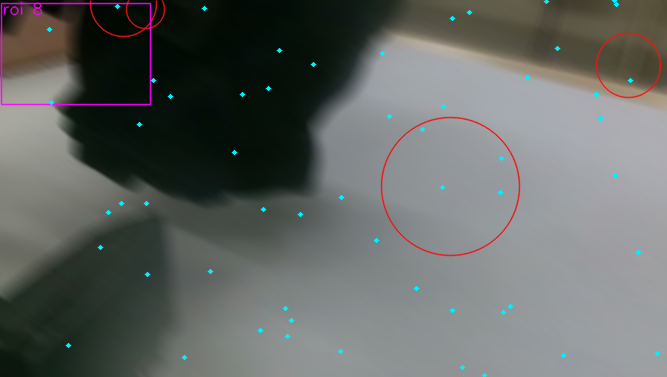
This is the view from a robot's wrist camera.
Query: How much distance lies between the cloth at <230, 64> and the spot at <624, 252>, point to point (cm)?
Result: ~19.9 cm.
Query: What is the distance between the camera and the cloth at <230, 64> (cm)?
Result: ~20.3 cm.
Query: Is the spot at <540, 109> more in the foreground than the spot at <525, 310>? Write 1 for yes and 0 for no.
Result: 0
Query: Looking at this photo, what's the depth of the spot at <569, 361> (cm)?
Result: ~18.7 cm.
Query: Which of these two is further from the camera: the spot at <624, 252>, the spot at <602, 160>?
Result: The spot at <602, 160>.
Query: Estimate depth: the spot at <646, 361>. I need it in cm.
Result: ~18.5 cm.
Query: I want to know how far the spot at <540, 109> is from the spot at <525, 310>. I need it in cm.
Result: ~22.5 cm.
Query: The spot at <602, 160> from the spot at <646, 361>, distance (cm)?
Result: ~16.9 cm.
